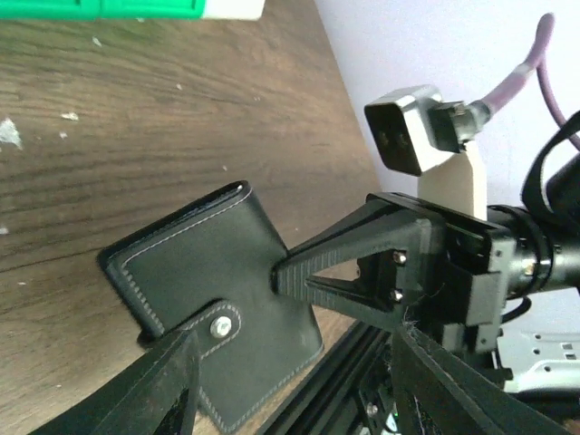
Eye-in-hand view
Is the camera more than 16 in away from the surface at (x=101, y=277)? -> No.
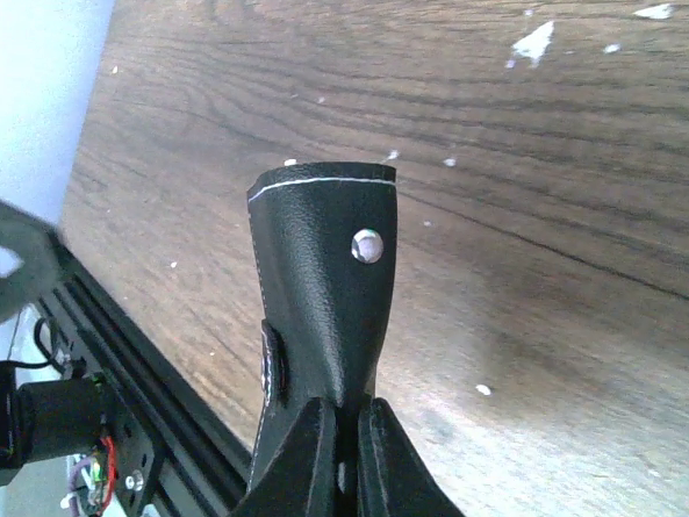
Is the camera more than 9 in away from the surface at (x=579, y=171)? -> No.
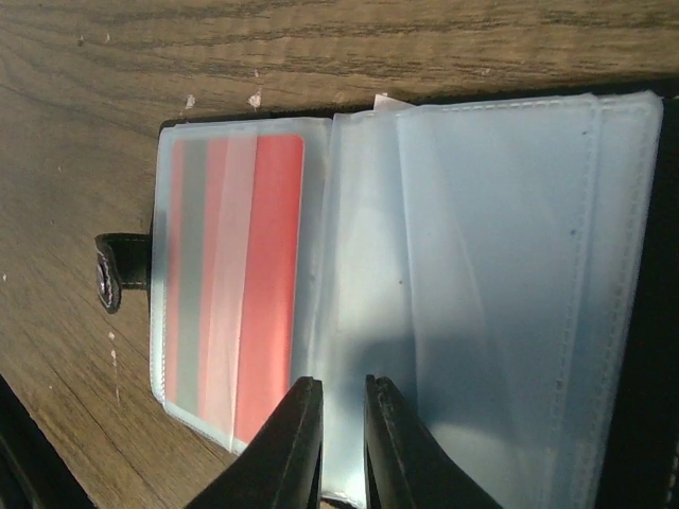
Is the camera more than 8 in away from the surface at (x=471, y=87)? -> No.
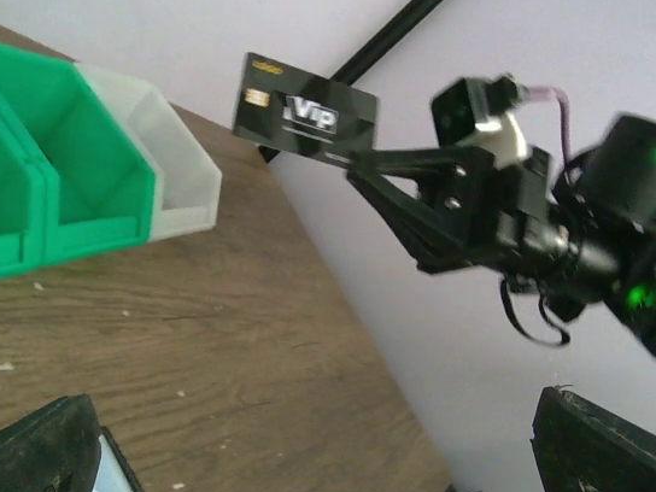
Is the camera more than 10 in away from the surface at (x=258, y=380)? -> Yes.
